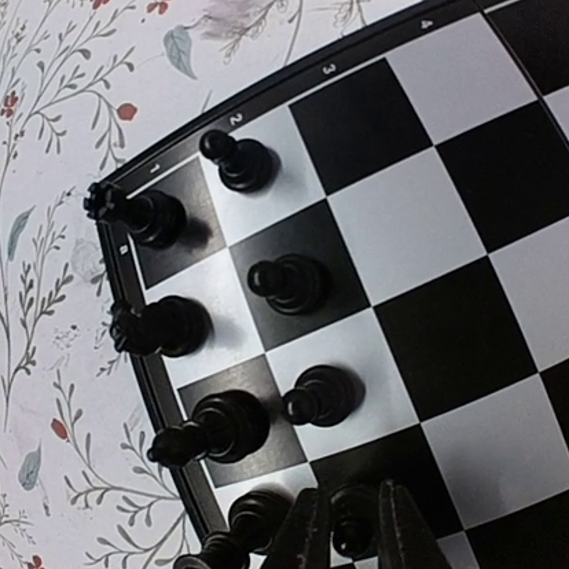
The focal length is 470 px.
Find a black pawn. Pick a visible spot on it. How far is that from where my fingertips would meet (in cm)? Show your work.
Where the fingertips would meet: pixel (352, 504), depth ≈ 9.3 cm
Black pawn: pixel (248, 165), depth ≈ 12.3 cm
Ahead = object depth - fingertip depth = 12.3 - 9.3 = 3.0 cm
Right of the fingertips ≈ -2.8 cm
Down from the fingertips ≈ -7.9 cm
Straight-line distance = √(ahead² + right² + down²) = √(3.0² + (-2.8)² + (-7.9)²) = 8.9 cm
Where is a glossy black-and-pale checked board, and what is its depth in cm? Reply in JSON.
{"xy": [531, 177], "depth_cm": 11.1}
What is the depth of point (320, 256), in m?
0.122
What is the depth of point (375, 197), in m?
0.121
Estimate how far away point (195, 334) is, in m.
0.126
